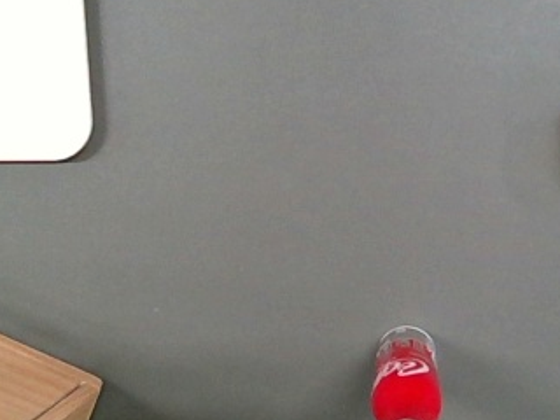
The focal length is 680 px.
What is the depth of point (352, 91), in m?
0.57
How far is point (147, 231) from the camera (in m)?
0.59
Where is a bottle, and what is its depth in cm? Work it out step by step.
Location: (406, 403)
Edge pixels: (371, 399), (440, 399)
Size in pixels = 440 - 371 = 69 px
True size: about 4.8 cm
Depth = focal length * true size / size in pixels = 680 * 4.8 / 69 = 47.3 cm
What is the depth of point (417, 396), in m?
0.47
